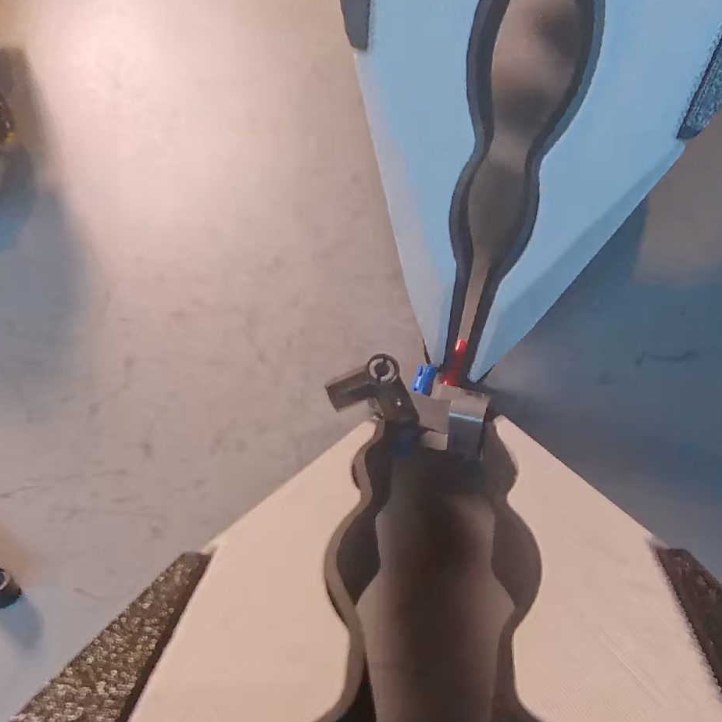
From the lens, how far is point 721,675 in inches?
2.53

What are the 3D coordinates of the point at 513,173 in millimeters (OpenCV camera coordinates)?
(44, -49, 182)

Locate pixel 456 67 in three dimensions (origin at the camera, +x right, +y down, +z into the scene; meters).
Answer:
(0.019, -0.050, 0.124)

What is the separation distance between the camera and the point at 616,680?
0.065 m

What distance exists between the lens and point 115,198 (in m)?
0.192

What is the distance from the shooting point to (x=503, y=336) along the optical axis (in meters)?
0.143

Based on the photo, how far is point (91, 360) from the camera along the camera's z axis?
0.567ft

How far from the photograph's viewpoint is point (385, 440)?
12.8 cm

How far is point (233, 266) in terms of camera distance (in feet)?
0.590

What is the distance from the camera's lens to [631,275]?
0.165 meters

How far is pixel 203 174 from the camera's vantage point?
0.193m
